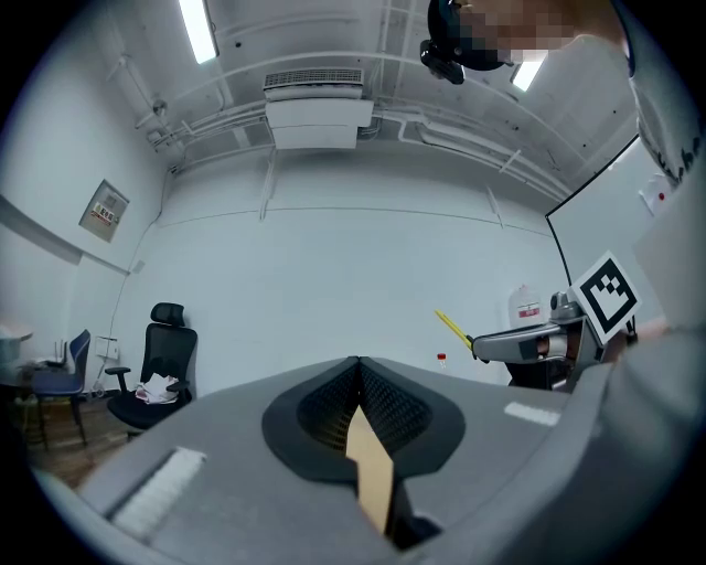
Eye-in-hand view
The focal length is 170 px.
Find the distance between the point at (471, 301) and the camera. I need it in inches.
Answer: Roughly 47.7 inches.
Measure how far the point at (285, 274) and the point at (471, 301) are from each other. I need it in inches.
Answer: They're about 59.4 inches apart.
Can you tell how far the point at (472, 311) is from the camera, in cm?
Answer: 118.6 centimeters from the camera.
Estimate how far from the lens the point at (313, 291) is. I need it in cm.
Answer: About 115.9 centimeters from the camera.
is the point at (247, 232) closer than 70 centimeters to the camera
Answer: No
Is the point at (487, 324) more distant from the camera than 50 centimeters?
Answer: Yes
